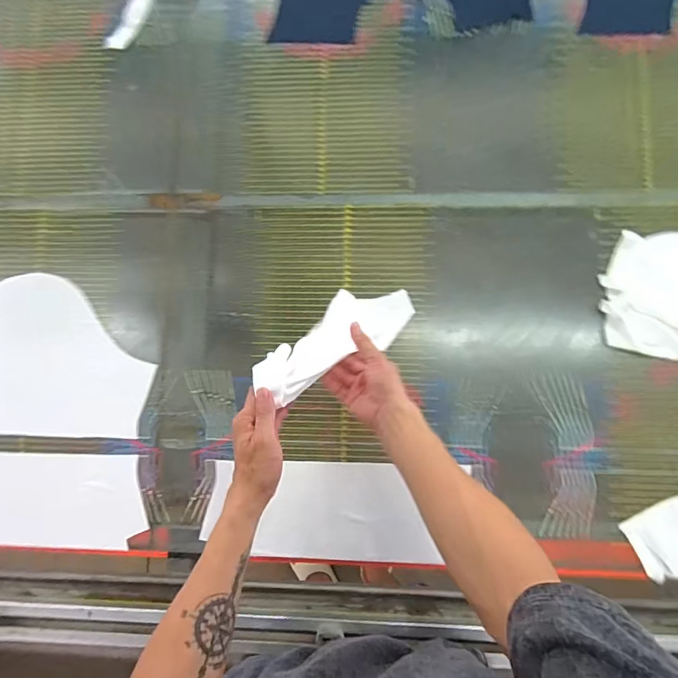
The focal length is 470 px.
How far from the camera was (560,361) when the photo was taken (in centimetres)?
69.3

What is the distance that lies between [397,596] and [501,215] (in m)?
0.580

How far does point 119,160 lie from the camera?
79.5 centimetres

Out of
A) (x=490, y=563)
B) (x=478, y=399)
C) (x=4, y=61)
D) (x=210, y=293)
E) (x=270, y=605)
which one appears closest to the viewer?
(x=490, y=563)

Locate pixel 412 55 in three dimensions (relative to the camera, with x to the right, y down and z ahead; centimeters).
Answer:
(11.4, -44.4, 79.8)

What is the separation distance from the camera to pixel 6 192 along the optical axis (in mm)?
768

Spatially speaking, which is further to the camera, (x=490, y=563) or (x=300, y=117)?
(x=300, y=117)

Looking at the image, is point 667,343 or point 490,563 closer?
point 490,563

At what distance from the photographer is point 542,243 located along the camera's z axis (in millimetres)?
718

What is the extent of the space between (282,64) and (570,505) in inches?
32.34

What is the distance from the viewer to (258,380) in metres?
0.522

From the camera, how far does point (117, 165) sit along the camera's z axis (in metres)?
0.794

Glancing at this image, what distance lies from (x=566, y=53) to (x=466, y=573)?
795mm

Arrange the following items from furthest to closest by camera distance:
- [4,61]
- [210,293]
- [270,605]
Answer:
[4,61], [210,293], [270,605]

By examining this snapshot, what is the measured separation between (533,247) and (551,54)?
327 mm

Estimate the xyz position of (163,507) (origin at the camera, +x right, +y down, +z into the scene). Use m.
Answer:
(-0.262, 0.254, 0.661)

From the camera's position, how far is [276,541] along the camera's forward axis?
621mm

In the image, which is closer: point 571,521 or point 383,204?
point 571,521

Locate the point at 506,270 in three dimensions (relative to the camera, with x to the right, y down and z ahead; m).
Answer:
(0.249, -0.098, 0.720)

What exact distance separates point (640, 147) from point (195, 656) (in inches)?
35.36

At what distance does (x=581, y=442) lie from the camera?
667mm

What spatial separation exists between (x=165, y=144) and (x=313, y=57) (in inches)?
11.04

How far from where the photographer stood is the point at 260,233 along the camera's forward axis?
2.484 feet
